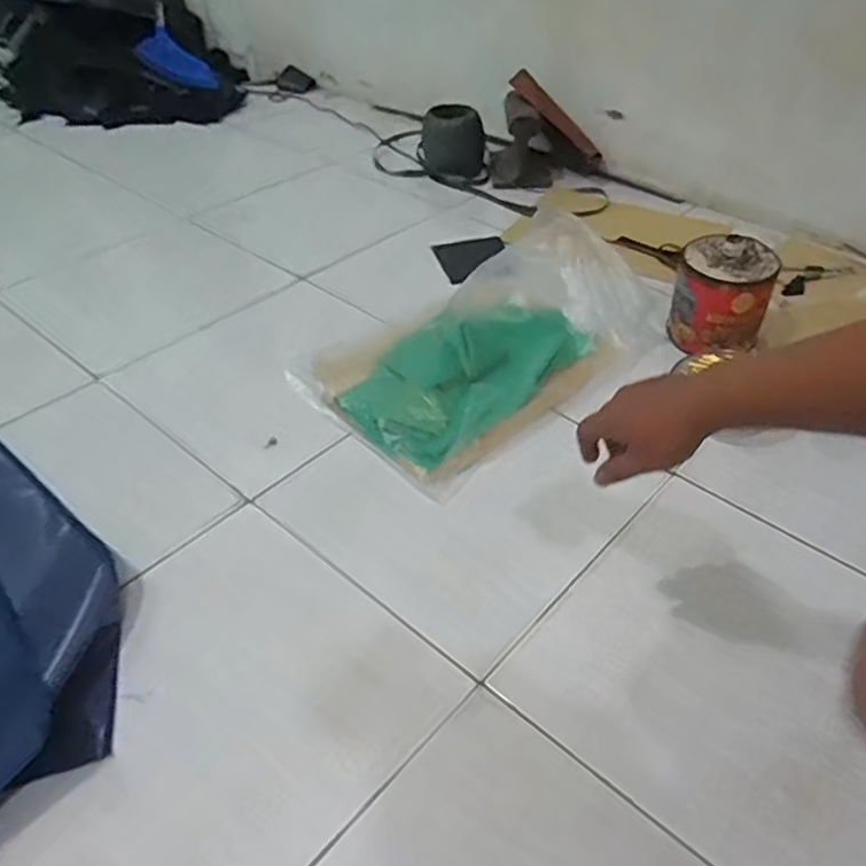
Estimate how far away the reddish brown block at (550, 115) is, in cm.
157.0
